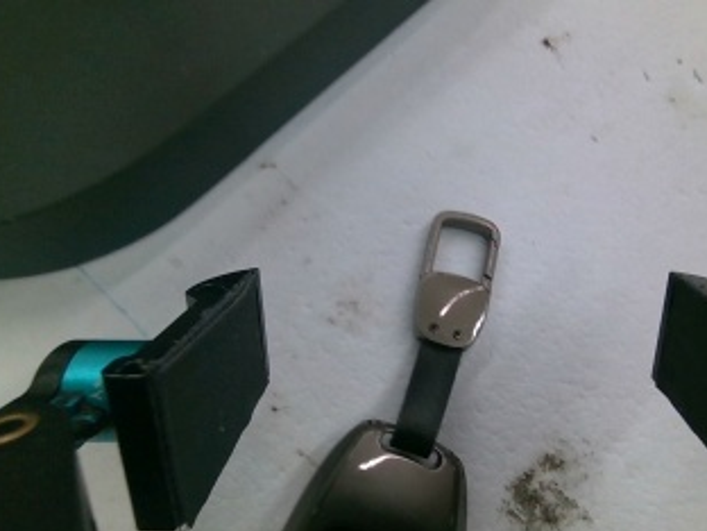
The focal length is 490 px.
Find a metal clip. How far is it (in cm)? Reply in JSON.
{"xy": [454, 296], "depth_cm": 13.9}
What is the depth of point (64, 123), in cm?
15.5
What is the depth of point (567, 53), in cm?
18.5
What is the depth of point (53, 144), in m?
0.152
